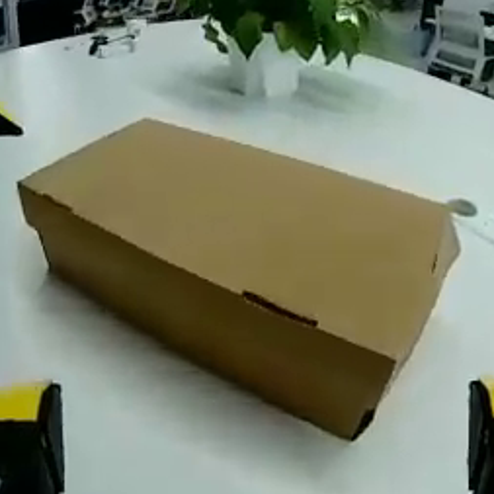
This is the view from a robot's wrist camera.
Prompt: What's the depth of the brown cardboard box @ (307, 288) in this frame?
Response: 20.2 centimeters

